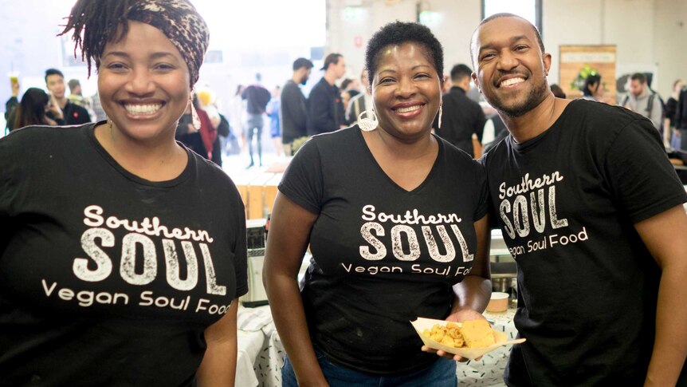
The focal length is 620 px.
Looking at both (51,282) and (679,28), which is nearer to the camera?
(51,282)

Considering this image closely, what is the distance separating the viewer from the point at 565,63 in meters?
12.6

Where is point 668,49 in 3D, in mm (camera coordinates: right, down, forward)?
(6836, -3036, 13141)

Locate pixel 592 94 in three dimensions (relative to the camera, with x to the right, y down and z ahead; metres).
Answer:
(2.60, -1.03, 6.53)

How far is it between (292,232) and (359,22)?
11159 mm

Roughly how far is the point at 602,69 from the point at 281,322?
12.6 m

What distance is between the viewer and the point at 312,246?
1702 mm

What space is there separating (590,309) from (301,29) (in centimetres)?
1113

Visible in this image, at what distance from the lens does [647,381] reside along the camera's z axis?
1.49 meters

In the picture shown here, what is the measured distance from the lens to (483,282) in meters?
1.84

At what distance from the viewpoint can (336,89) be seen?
24.0 feet

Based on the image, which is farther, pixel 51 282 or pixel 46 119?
pixel 46 119

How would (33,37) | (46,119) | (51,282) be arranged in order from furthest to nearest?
1. (33,37)
2. (46,119)
3. (51,282)

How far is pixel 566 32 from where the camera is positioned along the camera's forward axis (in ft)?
41.7

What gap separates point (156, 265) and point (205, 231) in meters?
0.14

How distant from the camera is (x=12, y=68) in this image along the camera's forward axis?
8.60m

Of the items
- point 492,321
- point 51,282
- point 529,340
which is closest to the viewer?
point 51,282

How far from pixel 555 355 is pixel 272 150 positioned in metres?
13.0

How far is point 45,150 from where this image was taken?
1.22m

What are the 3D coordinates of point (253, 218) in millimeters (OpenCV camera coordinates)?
(-528, 145, 3674)

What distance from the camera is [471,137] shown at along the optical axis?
5949 mm

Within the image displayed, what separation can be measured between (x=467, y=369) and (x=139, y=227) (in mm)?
1617
